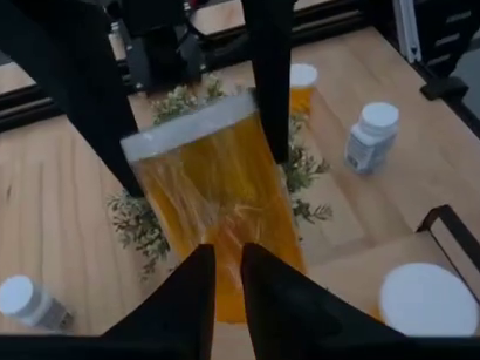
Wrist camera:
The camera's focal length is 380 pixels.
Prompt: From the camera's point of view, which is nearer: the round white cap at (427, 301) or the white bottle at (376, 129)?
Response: the round white cap

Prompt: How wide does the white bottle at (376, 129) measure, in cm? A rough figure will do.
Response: 5cm

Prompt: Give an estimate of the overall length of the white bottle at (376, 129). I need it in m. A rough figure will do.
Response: 0.09m

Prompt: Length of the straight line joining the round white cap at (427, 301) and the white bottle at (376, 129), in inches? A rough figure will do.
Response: 11in

